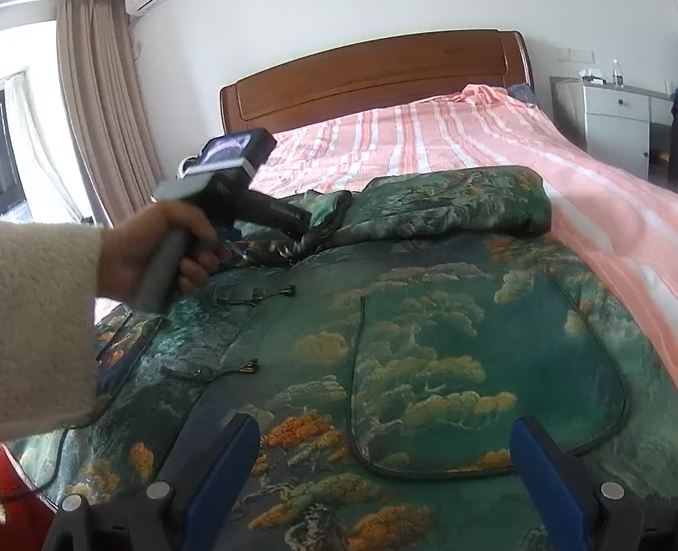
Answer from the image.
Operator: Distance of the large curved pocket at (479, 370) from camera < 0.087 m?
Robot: no
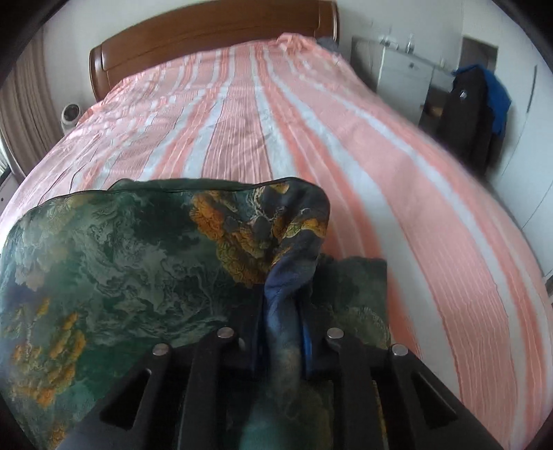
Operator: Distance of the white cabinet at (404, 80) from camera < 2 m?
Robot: yes
